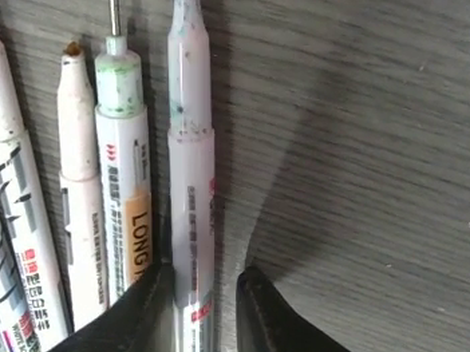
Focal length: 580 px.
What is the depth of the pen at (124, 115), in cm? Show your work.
True size ≈ 1.0 cm
Opposite edges: (97, 117), (147, 115)
Apparent size = √((147 − 97)² + (117 − 115)²) = 50 px
Depth = focal length × true size ÷ apparent size = 580 × 1.0 ÷ 50 = 11.6 cm
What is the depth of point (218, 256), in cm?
14.8
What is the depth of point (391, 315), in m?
0.145
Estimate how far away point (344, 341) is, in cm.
15.4
